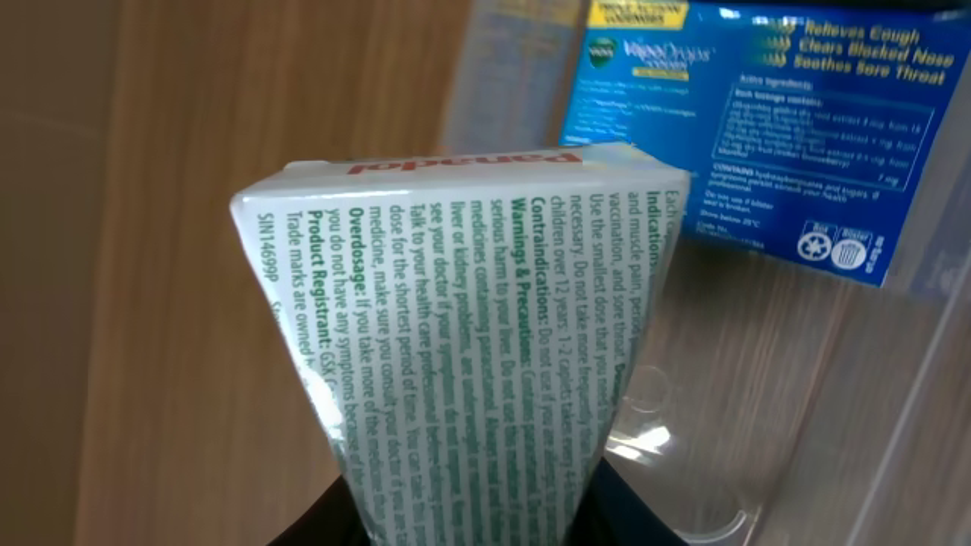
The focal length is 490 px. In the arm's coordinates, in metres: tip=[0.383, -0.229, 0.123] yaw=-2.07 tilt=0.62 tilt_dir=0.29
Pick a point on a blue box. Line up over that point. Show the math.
Blue box: pixel (729, 138)
Spot straight below the gripper: (620, 342)
Offset right in the picture ≈ 0.041 m
Offset up in the picture ≈ 0.076 m
Picture right, in the arm's axes = (cos(yaw), sin(yaw)) = (cos(-2.07), sin(-2.07)) = (-0.479, -0.878)
Picture up, in the arm's axes = (-sin(yaw), cos(yaw)) = (0.878, -0.479)
Move = offset right * picture right + offset up * picture up = 0.041 * (-0.479, -0.878) + 0.076 * (0.878, -0.479) = (0.047, -0.072) m
Target = tip + move = (0.383, -0.229) + (0.047, -0.072) = (0.430, -0.301) m
Length of the move = sqrt(0.047^2 + (-0.072)^2) = 0.086 m
Lined up already (within 0.02 m)? 0.086 >= 0.02, so no
